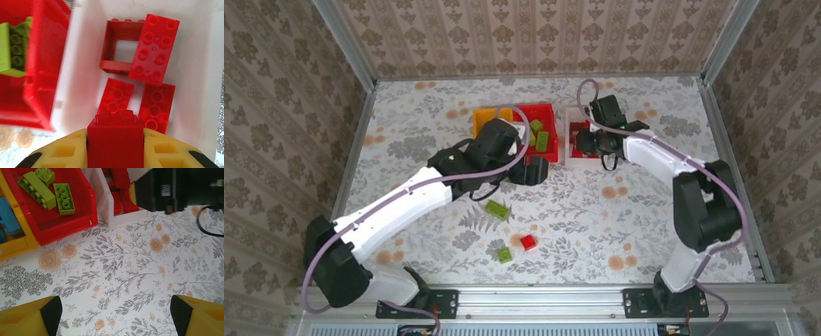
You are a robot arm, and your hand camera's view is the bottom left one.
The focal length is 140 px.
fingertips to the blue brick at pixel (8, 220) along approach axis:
0.161 meters
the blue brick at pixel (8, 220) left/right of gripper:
Left
